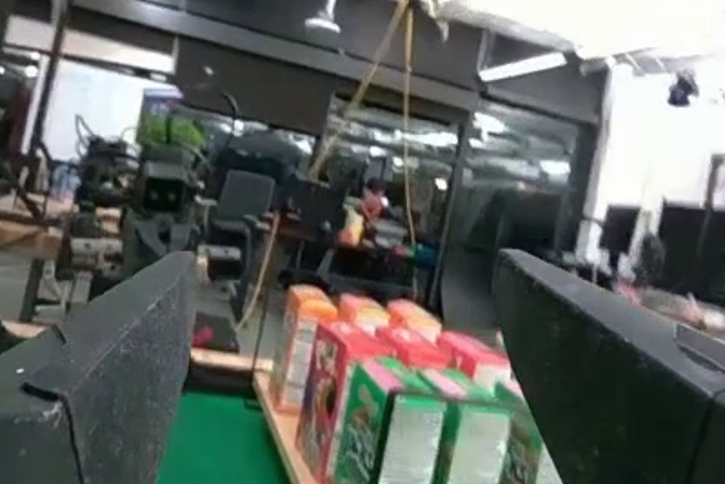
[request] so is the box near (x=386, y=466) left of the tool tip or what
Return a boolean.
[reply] false
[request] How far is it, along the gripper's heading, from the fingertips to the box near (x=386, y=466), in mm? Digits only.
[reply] 221
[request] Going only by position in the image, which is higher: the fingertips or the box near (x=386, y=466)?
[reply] the fingertips
